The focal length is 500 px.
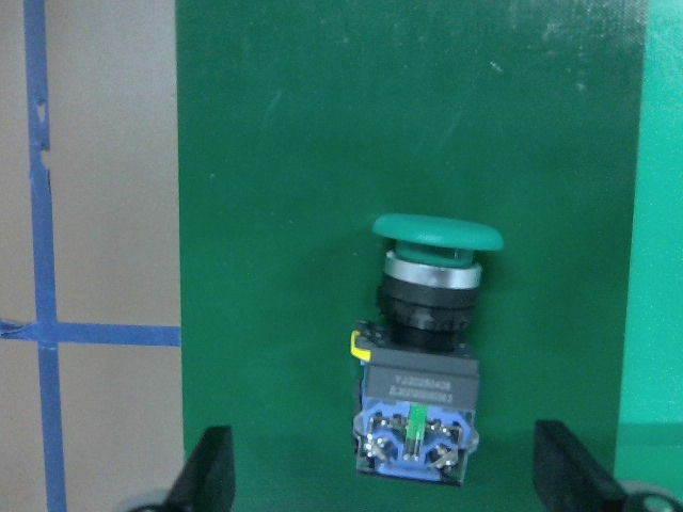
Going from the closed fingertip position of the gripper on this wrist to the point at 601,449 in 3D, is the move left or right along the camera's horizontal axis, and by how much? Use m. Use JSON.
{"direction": "right", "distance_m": 0.075}

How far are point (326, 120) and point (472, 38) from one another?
53 mm

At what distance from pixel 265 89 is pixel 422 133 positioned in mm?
52

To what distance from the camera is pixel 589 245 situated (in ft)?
0.527

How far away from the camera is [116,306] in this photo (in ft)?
0.791

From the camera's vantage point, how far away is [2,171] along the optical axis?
0.775ft

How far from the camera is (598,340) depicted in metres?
0.163

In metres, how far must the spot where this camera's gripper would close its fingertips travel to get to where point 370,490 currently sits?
0.026

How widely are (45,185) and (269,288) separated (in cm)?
14.4

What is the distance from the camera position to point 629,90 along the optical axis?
0.510ft

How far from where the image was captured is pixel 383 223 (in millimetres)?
154

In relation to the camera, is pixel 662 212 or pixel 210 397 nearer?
pixel 210 397

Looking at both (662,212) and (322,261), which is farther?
(662,212)

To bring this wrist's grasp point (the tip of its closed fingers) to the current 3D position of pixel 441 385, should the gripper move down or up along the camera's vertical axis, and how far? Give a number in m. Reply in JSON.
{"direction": "up", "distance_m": 0.021}

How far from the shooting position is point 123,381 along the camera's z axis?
24.5 cm

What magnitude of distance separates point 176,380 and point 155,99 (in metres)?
0.135

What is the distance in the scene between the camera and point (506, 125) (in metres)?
0.158

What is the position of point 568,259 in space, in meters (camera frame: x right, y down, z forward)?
(0.073, 0.001, 0.161)

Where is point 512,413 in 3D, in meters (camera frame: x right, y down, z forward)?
(0.057, 0.053, 0.167)

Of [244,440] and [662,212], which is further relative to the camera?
[662,212]

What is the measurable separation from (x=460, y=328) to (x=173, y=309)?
0.491ft

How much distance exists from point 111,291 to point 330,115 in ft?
0.488

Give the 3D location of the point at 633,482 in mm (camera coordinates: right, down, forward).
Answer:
(131, 102, 223)

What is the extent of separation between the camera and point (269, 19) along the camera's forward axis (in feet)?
0.515

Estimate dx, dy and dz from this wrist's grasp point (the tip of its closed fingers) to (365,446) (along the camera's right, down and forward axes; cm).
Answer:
(-0.5, -0.2, -1.6)
